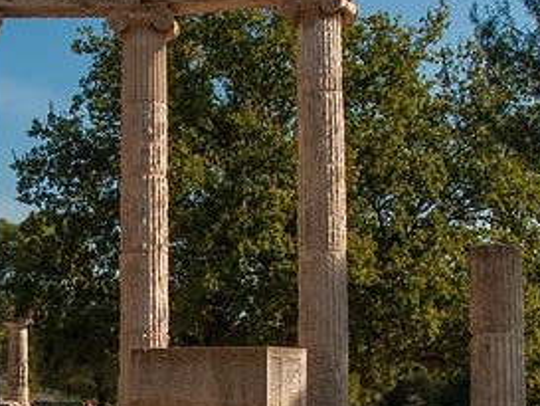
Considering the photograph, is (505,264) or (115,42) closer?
(505,264)

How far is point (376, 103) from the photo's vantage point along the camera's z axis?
2251 centimetres

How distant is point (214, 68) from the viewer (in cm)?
2220

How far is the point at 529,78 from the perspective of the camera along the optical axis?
18.2m

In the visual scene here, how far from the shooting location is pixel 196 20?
22487 mm

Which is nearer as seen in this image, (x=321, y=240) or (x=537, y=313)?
(x=321, y=240)

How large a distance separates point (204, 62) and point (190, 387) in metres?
12.6

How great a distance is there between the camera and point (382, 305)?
2083cm

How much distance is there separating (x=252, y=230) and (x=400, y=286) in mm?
2762

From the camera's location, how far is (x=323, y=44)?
1531 centimetres

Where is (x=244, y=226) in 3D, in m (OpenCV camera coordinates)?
(-0.47, 0.42, 20.43)

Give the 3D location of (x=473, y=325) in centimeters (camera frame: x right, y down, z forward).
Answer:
(206, 127, 1232)

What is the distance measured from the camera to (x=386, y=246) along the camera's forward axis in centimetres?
2170

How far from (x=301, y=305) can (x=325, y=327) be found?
49 centimetres

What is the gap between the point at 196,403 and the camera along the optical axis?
34.0ft

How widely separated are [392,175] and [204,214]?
11.6ft

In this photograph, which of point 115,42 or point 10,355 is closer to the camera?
point 115,42

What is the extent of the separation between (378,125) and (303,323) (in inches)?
313

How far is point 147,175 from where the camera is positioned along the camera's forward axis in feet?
50.1

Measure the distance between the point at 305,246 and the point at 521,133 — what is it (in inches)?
194

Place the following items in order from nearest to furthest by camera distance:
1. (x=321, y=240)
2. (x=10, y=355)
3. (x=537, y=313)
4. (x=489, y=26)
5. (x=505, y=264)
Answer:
(x=505, y=264), (x=321, y=240), (x=489, y=26), (x=537, y=313), (x=10, y=355)

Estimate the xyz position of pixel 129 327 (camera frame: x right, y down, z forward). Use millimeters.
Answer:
(-1820, 1611, 15011)

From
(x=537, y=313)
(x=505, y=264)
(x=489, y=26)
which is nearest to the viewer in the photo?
(x=505, y=264)
